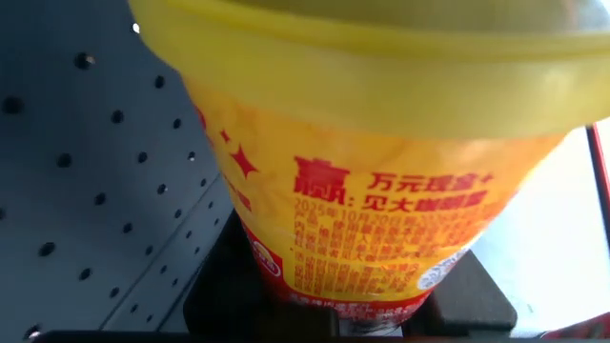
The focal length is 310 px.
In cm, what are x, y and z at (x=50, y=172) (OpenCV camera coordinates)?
(-8.6, -0.1, 10.4)

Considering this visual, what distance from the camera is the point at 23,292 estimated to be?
110 mm

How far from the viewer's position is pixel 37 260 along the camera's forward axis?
0.110m

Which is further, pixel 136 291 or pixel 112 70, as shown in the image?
pixel 136 291

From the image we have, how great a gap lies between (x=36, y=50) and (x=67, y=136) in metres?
0.028

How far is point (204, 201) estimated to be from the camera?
0.669 ft

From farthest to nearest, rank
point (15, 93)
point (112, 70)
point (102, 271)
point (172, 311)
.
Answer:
point (172, 311)
point (102, 271)
point (112, 70)
point (15, 93)

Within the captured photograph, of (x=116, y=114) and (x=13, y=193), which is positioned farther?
(x=116, y=114)

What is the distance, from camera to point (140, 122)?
13.3 centimetres

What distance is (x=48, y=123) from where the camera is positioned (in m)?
0.099

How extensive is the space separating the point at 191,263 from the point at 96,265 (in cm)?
8.1

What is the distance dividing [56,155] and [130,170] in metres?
0.033

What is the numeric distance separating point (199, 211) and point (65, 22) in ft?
0.420

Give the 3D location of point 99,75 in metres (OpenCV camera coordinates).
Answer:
(-0.073, -0.035, 0.110)

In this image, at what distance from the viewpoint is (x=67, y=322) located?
131 millimetres

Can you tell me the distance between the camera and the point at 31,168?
0.323 feet

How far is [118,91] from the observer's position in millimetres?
119
